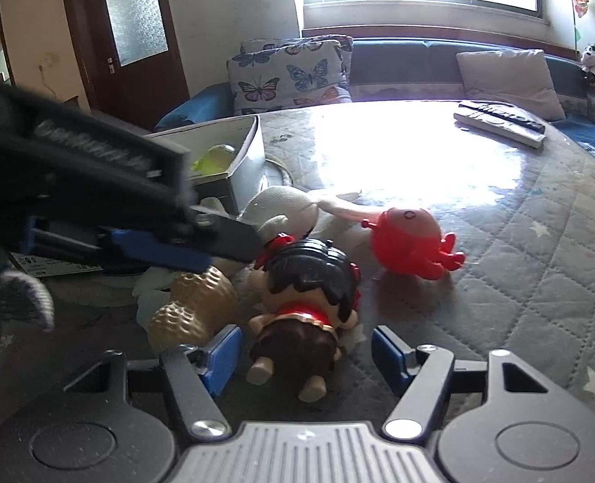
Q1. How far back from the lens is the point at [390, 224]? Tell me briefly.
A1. Estimated at 0.206 m.

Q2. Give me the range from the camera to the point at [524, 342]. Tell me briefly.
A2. Roughly 0.161 m.

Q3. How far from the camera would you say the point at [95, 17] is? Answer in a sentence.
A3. I'd say 1.781 m.

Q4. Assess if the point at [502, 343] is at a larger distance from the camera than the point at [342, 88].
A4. Nope

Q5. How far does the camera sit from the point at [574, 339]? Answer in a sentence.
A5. I'd say 0.151 m.

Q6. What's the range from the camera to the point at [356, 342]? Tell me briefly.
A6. 0.187 m.

